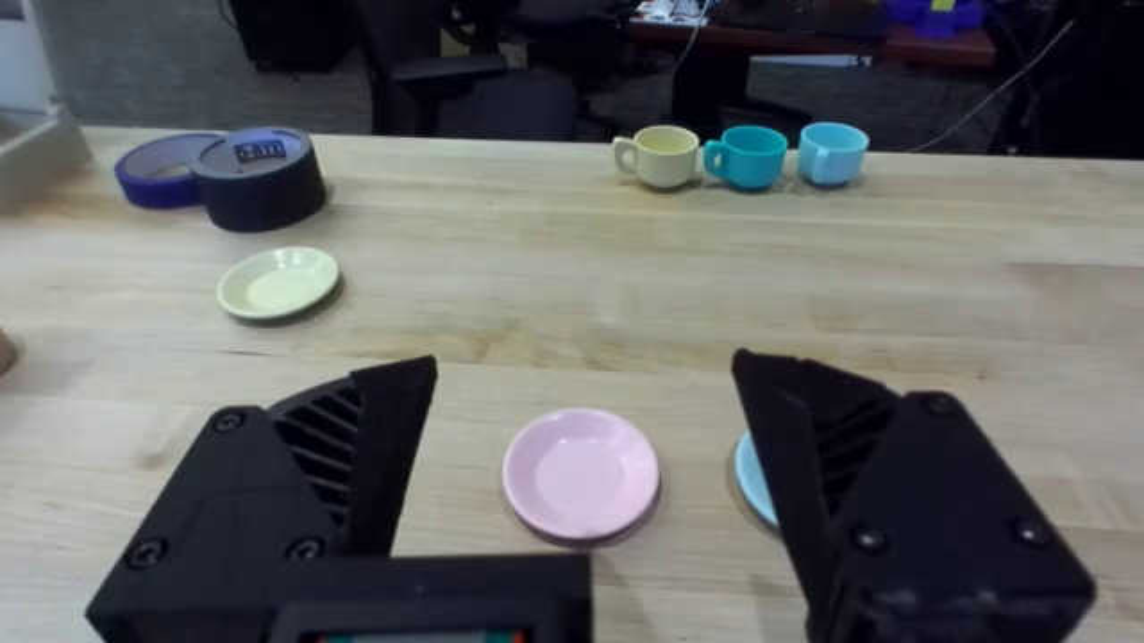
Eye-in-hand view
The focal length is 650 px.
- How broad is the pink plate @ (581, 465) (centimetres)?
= 7.8
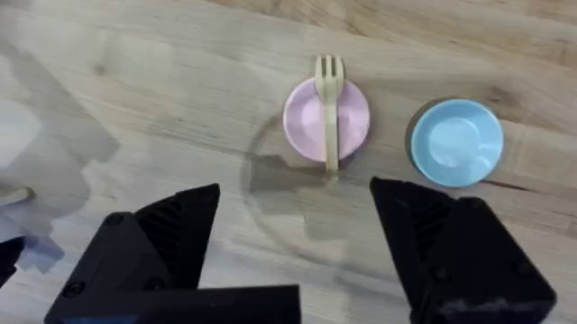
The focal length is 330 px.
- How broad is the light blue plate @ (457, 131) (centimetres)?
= 7.8
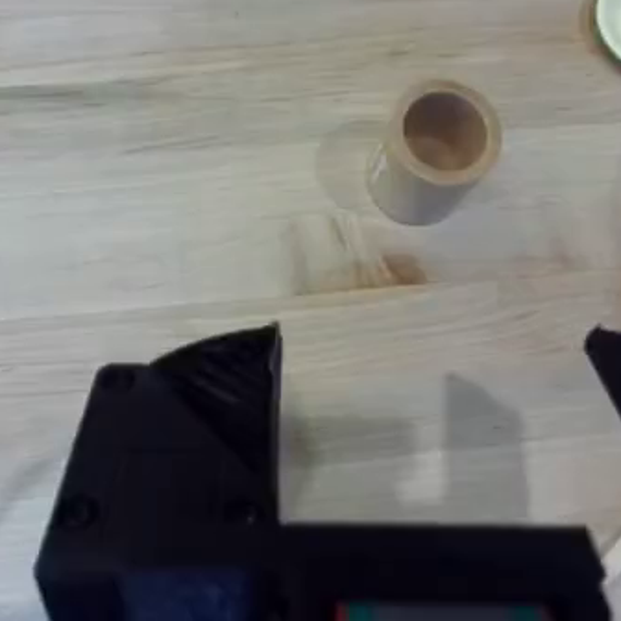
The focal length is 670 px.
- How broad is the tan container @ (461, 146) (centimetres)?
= 5.2
